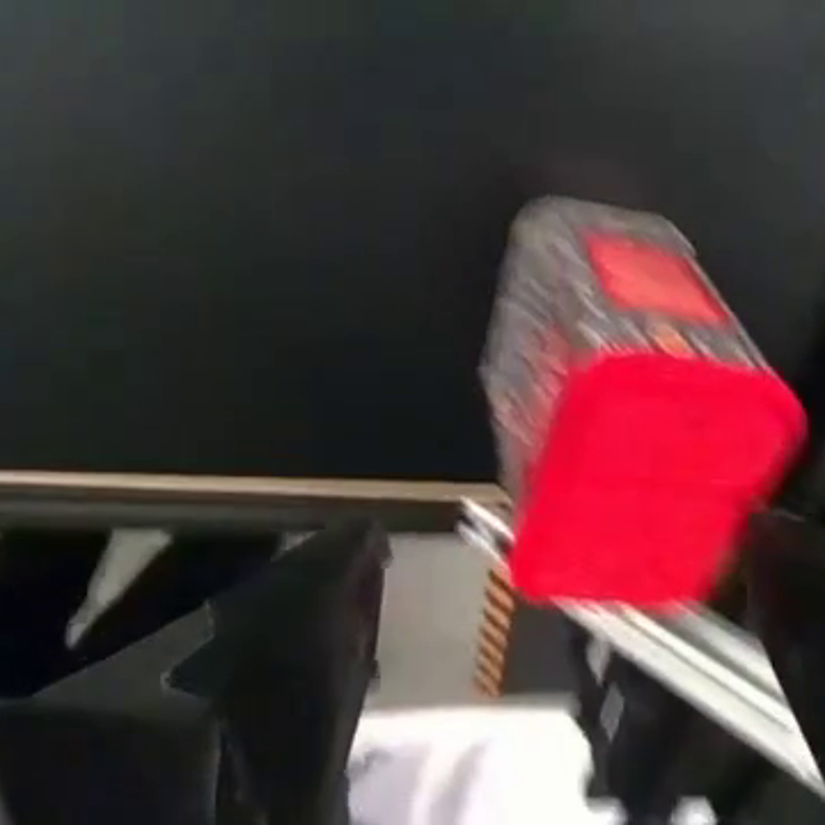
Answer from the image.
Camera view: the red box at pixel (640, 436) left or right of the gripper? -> right
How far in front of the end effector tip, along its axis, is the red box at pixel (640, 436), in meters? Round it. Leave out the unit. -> 0.03
